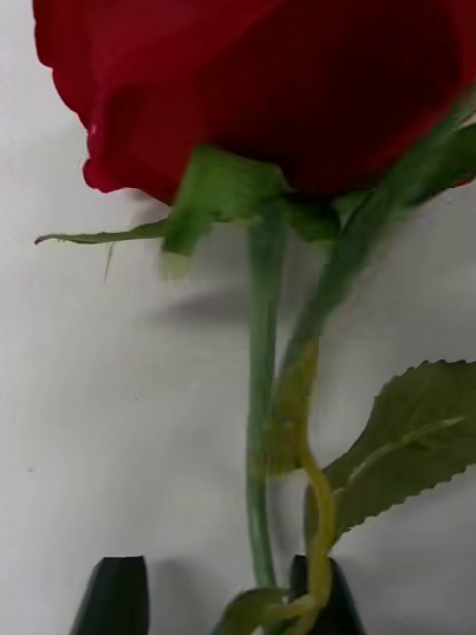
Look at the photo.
point 183,323 ↔ point 324,390 distance (mm): 39
point 91,241 camera distance (mm): 124
point 467,617 z-depth (mm): 102
sensor-to-point 183,323 distance (mm): 120
